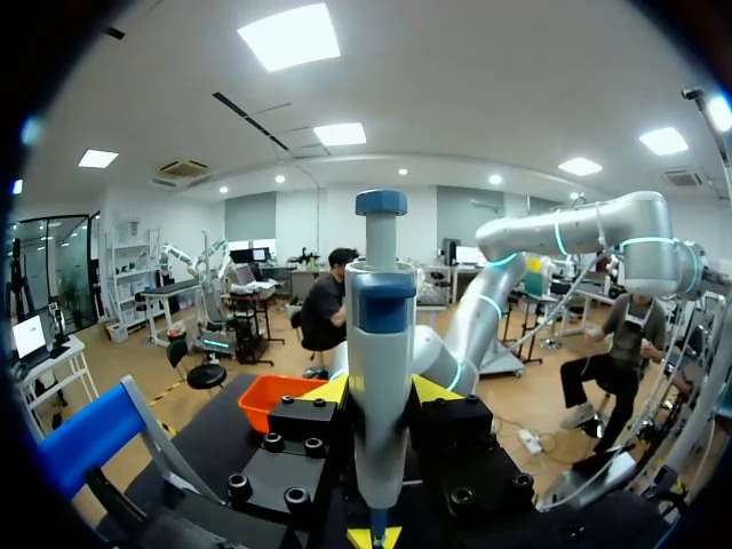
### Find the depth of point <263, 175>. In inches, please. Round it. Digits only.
149

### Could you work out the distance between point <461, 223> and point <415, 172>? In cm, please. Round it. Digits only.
172

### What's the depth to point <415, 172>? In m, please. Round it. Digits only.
4.17

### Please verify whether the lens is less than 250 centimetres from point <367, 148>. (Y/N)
N.

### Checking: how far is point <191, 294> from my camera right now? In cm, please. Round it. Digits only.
421

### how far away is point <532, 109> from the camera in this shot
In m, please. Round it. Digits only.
1.58

